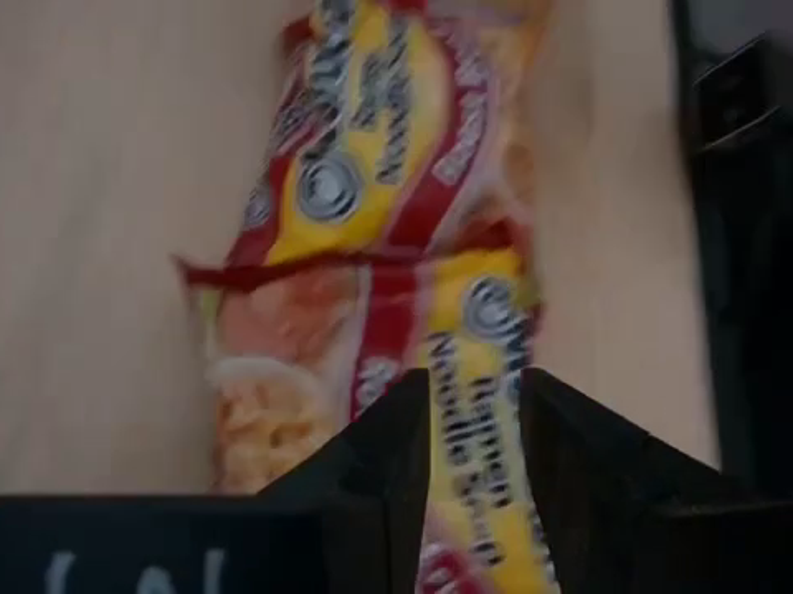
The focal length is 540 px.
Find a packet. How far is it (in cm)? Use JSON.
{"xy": [400, 164], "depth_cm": 17.8}
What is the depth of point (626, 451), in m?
0.068
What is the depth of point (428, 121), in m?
0.184
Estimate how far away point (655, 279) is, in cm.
27.1
